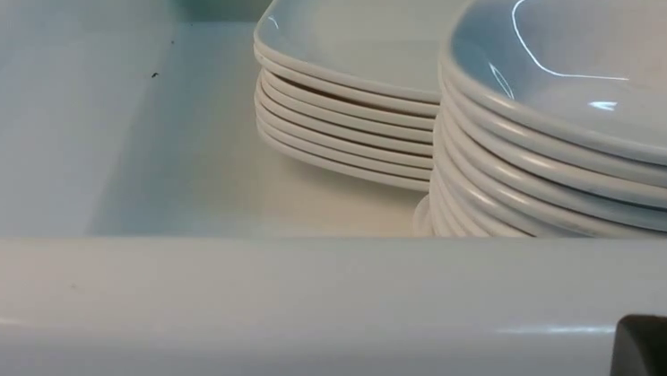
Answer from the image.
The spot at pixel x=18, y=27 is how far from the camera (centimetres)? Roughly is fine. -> 34
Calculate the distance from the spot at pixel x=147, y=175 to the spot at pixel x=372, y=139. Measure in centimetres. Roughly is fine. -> 13
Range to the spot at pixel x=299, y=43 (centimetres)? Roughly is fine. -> 41
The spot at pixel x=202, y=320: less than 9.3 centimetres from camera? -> no
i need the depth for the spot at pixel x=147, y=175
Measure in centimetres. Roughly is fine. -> 44
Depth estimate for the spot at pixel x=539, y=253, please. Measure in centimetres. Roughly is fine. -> 15
